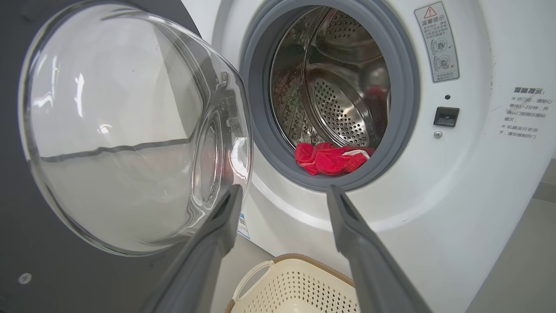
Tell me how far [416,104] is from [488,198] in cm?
13.2

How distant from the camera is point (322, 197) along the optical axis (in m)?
0.42

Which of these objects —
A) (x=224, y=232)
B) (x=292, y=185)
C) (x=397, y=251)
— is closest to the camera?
(x=224, y=232)

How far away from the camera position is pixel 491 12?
6.87 inches

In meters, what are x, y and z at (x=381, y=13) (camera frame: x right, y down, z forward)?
(0.121, -0.165, 0.242)

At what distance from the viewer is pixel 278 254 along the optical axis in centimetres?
59.8

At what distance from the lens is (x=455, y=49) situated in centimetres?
21.3

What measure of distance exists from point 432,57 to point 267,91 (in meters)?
0.32

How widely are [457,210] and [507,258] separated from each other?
78 millimetres

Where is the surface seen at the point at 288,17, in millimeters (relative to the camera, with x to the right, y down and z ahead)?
(20, -228, 349)

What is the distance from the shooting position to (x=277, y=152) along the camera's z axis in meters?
0.47

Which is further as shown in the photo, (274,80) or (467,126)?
(274,80)

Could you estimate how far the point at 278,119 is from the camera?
1.714 feet

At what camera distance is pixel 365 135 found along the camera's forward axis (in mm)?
674

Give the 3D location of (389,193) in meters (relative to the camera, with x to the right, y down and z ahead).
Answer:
(0.173, 0.059, 0.326)

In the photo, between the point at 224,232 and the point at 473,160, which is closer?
the point at 224,232

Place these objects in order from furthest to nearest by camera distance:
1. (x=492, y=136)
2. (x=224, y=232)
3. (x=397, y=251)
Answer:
(x=397, y=251)
(x=492, y=136)
(x=224, y=232)

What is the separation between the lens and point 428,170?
0.28 meters

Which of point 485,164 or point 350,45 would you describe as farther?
point 350,45

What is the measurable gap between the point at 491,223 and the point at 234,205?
307mm

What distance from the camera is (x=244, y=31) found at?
38.1 centimetres

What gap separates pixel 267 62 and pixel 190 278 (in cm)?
44.9

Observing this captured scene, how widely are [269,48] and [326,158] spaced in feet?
0.80
